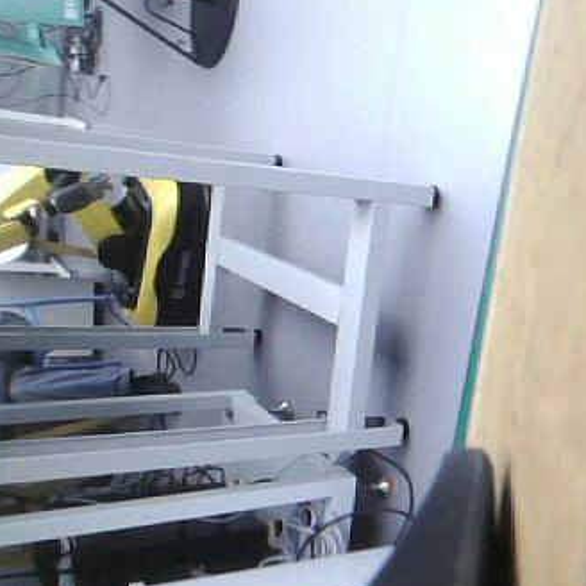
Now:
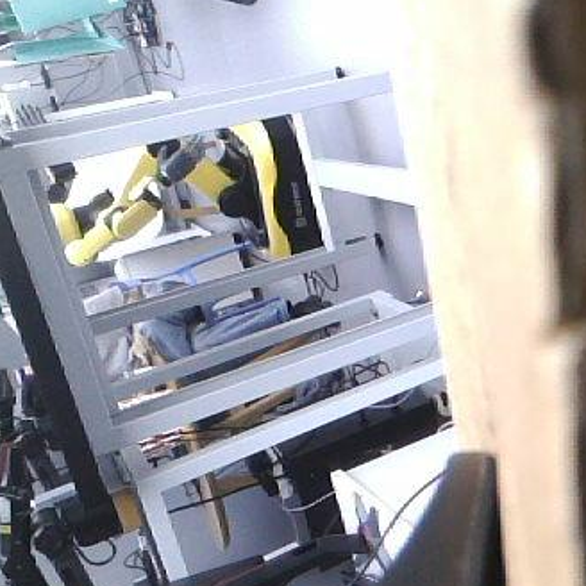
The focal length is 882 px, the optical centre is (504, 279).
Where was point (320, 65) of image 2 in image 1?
[259, 147]
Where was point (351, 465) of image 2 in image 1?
[154, 580]
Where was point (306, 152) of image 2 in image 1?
[214, 226]
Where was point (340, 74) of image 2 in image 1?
[277, 162]
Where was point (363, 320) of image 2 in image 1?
[213, 419]
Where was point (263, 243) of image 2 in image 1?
[129, 304]
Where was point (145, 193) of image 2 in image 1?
[24, 215]
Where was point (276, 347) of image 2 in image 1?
[98, 420]
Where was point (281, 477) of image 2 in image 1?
[66, 572]
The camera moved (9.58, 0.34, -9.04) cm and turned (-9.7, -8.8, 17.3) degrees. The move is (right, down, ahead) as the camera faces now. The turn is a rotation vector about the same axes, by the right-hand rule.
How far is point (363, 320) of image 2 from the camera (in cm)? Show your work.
Same point in image 1: (213, 419)
Lens distortion: small
Without the rotation = (213, 419) rotated by (9.7, 8.8, -17.3) degrees = (389, 324)
Parallax in x = 389 - 363 = 26 px
Pixels from centre = 389 - 504 = -115 px
Depth = (focal length · move right - pixels from centre · move ahead) / parallax = (882 · 9.58 - (-115) · (-9.04)) / 26 = (8449.56 - 1039.6) / 26 = 7409.96 / 26 = 285.0 cm
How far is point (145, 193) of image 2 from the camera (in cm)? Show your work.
Same point in image 1: (24, 215)
Lens distortion: small
Without the rotation = (24, 215) rotated by (9.7, 8.8, -17.3) degrees = (162, 193)
Parallax in x = 162 - 145 = 17 px
Pixels from centre = 162 - 504 = -342 px
Depth = (focal length · move right - pixels from centre · move ahead) / parallax = (882 · 9.58 - (-342) · (-9.04)) / 17 = (8449.56 - 3091.68) / 17 = 5357.88 / 17 = 315.2 cm
